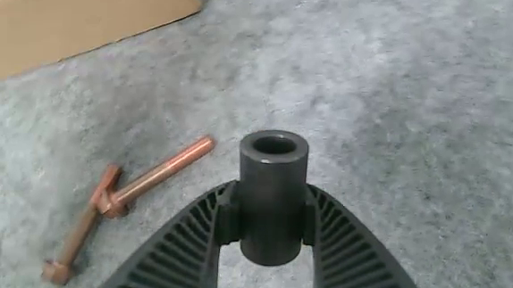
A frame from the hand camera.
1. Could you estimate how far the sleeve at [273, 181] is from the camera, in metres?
Looks like 0.111 metres.
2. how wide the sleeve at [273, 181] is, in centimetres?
Just about 1.9 centimetres.
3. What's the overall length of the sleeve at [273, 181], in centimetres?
Maybe 4.1 centimetres.
